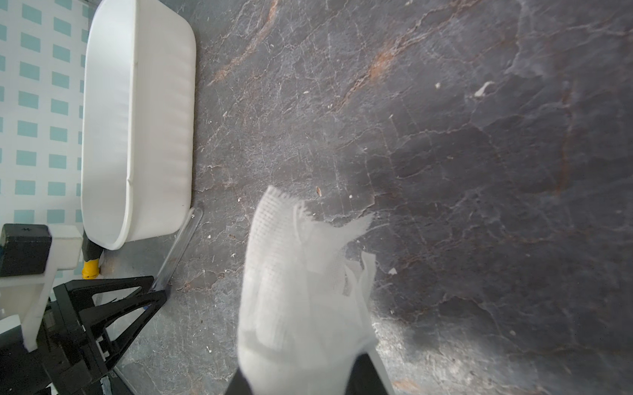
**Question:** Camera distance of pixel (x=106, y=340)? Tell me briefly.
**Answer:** Pixel (x=106, y=340) sits 0.242 meters from the camera.

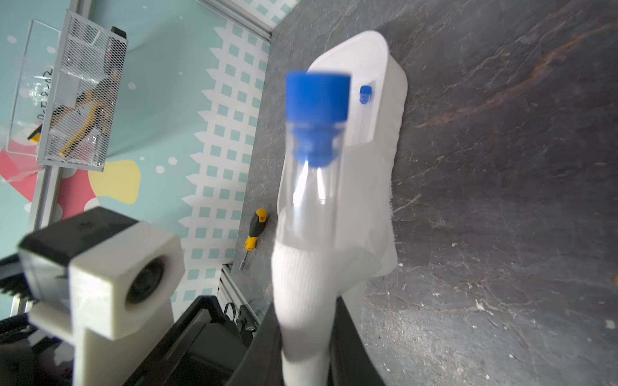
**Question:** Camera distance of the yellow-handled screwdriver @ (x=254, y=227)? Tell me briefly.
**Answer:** The yellow-handled screwdriver @ (x=254, y=227) sits 0.500 meters from the camera.

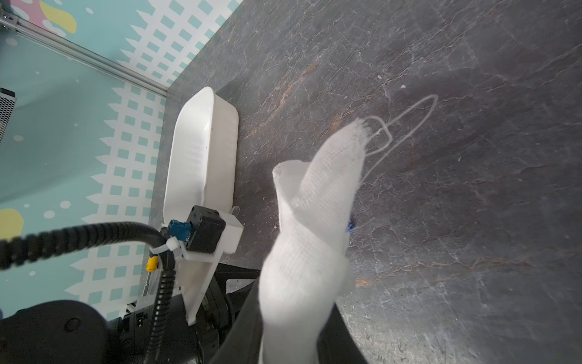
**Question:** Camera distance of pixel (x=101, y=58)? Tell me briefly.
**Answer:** Pixel (x=101, y=58) sits 0.683 meters from the camera.

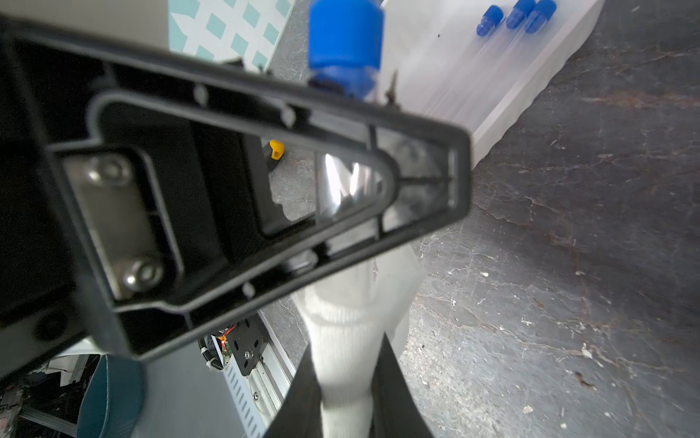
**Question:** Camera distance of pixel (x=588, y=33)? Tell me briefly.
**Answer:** Pixel (x=588, y=33) sits 0.186 meters from the camera.

